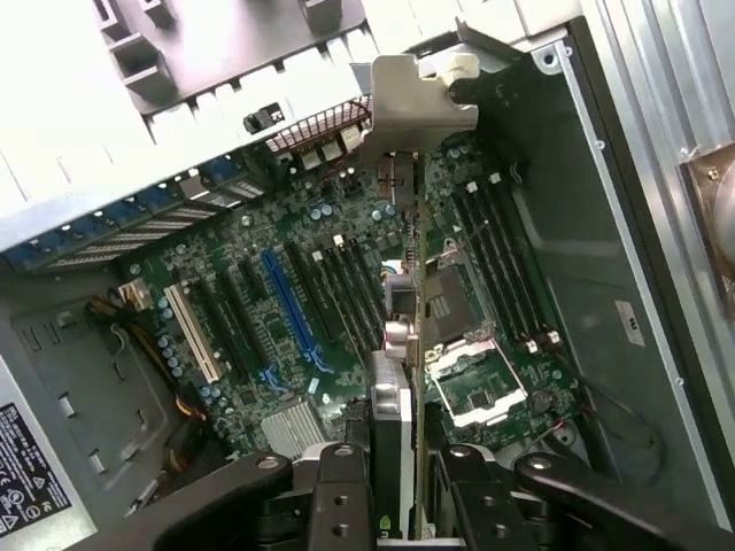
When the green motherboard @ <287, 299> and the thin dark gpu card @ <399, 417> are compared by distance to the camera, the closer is the thin dark gpu card.
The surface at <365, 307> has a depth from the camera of 381 mm.
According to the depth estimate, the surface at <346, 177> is 372 mm from the camera.
